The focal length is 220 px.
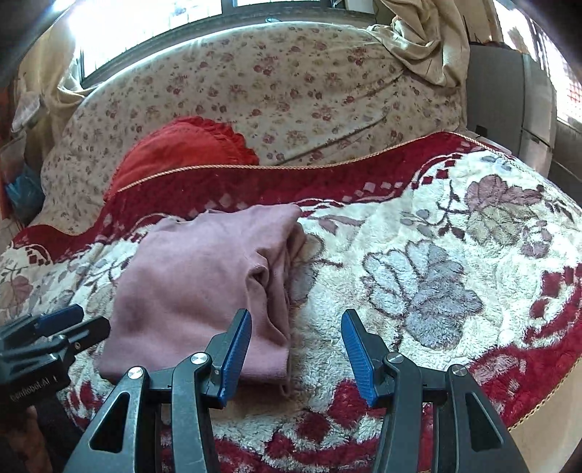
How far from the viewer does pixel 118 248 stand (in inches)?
12.32

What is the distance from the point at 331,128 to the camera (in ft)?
1.57

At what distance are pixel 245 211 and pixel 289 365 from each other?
22.6 centimetres

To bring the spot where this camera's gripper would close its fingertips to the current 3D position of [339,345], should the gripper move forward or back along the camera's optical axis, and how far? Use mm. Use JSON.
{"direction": "forward", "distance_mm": 39}

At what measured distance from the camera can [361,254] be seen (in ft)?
0.83

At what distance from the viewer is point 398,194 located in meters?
0.37

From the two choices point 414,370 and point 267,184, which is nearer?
point 414,370

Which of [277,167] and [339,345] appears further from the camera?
[277,167]

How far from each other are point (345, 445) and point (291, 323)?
4.49 inches

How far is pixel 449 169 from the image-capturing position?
1.009ft

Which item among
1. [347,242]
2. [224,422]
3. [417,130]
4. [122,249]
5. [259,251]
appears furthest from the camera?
[417,130]

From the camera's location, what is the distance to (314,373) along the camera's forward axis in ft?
0.50

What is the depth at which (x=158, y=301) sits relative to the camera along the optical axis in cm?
18.4

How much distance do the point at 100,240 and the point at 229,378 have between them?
0.43 meters

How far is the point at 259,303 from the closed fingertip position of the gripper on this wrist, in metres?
0.04

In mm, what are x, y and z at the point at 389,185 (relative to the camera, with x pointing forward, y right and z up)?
(389, 186, 139)

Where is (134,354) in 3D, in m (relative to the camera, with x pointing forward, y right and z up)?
(0.151, -0.142, -0.087)

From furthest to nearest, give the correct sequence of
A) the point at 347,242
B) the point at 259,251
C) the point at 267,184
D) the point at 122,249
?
the point at 267,184 → the point at 122,249 → the point at 347,242 → the point at 259,251

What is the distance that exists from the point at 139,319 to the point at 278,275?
14.2cm

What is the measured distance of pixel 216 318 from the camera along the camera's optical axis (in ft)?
0.59

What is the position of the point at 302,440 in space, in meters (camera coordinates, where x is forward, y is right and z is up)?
(0.120, 0.007, -0.129)

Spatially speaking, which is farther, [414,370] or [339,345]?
[339,345]

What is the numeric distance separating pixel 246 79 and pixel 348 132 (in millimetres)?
307

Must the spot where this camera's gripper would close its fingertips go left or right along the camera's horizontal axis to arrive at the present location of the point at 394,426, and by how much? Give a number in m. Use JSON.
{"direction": "right", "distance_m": 0.027}

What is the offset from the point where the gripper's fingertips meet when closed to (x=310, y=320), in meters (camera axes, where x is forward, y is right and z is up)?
(0.059, 0.014, -0.018)

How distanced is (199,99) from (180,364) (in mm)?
639

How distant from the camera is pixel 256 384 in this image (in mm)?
150
